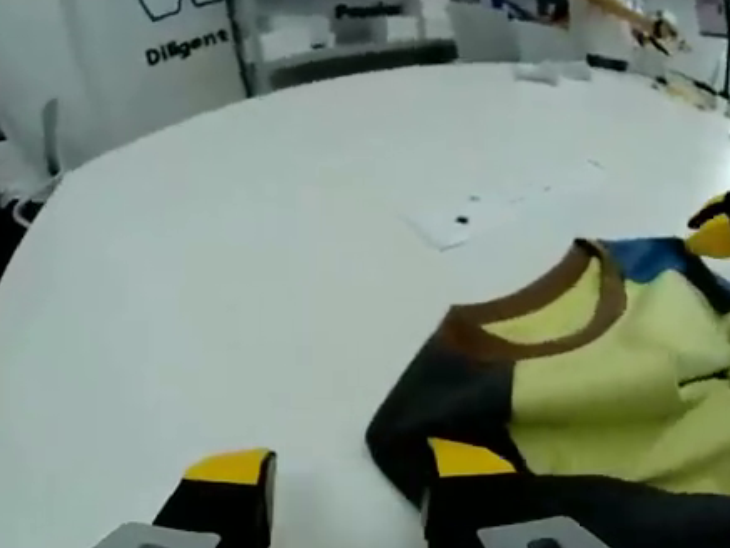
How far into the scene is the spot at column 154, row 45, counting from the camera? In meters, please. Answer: It's about 1.540 m away.
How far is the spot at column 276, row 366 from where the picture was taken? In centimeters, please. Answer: The spot at column 276, row 366 sits about 17.7 cm away.
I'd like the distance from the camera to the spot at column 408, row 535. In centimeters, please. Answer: Close to 11.1 cm.
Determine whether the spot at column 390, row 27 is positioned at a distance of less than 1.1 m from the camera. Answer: No.
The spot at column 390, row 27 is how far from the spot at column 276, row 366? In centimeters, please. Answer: About 218.4 cm, straight-line.
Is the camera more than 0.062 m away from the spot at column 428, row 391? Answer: Yes.
